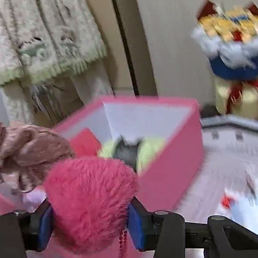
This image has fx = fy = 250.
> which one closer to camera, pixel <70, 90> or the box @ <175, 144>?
the box @ <175, 144>
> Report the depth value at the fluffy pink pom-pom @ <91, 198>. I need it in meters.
approximately 0.124 m
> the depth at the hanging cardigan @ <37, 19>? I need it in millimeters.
approximately 987 mm
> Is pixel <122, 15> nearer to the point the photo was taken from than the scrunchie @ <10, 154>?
no
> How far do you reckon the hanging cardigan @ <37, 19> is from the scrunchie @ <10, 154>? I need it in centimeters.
approximately 99.5 cm
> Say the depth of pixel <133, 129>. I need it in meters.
approximately 0.501 m
